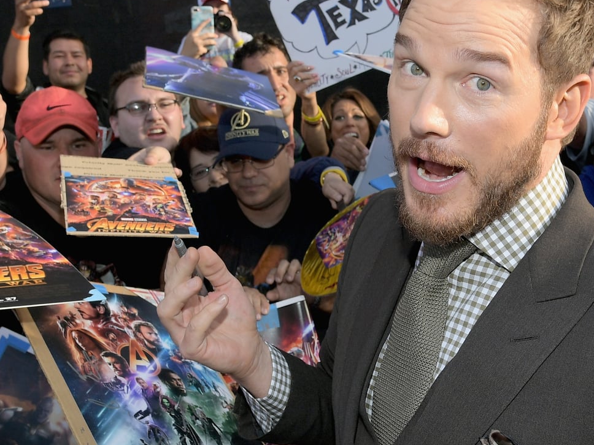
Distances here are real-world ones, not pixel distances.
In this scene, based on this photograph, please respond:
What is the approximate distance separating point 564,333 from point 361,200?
1674 mm

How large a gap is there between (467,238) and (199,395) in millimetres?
1046

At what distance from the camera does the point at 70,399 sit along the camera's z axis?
2.15 meters

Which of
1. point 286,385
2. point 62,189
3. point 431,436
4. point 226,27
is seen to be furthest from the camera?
point 226,27

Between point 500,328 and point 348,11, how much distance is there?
3563 mm

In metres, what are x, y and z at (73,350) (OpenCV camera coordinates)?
(-0.56, 0.32, 2.28)

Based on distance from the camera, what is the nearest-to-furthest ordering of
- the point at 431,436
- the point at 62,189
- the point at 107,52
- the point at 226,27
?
the point at 431,436 → the point at 62,189 → the point at 226,27 → the point at 107,52

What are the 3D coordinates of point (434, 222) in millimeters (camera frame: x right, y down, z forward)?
(223, 0, 1473)

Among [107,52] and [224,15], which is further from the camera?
[107,52]

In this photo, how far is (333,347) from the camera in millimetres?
1969

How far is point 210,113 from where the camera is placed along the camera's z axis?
522 cm

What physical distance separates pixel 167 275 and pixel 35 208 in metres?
1.59

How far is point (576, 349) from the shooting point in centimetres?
139

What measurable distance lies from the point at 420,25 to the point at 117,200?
1.35 meters

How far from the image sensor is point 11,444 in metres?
2.53

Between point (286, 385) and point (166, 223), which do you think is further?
point (166, 223)

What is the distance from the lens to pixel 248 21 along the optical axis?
6957 mm

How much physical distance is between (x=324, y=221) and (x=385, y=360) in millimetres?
2038

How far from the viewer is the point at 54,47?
5.80 meters

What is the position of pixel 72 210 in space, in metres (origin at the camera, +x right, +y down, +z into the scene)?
(-0.61, -0.03, 2.48)

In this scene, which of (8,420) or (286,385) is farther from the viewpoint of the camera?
(8,420)

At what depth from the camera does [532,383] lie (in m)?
1.41

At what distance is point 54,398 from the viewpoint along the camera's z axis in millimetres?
2591
